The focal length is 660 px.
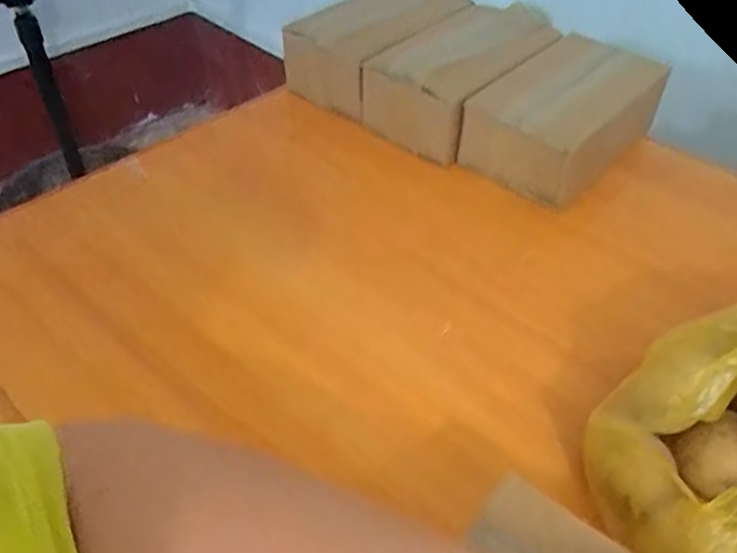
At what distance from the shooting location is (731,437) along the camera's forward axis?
38.2 centimetres

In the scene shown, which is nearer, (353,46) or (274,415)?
(274,415)

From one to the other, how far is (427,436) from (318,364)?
0.092 metres

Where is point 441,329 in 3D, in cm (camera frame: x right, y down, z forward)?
(5.4, 3.9, 48.6)

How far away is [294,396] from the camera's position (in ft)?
1.483

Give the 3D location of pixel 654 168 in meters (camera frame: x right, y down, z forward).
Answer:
(0.280, -0.106, 0.645)

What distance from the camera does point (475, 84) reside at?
0.629 m

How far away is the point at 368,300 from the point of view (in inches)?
19.67

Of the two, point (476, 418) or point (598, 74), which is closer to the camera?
point (476, 418)

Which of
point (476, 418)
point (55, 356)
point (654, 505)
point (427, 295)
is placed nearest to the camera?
point (654, 505)

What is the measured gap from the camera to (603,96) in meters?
0.633

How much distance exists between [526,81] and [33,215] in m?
0.491

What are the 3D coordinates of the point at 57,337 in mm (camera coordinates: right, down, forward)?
(-297, 59, 632)

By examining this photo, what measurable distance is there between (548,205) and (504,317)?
0.151 metres

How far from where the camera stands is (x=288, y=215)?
0.565 meters

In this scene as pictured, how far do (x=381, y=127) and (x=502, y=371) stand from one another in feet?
1.025

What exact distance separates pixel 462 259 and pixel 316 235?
122 millimetres

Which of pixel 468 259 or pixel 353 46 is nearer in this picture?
pixel 468 259

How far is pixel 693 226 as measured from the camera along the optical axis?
0.600 metres

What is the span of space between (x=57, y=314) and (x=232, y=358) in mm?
243

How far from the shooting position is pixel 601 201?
2.014 feet

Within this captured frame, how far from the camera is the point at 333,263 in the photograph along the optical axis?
527 mm

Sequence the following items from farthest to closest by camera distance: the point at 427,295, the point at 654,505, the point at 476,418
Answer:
1. the point at 427,295
2. the point at 476,418
3. the point at 654,505
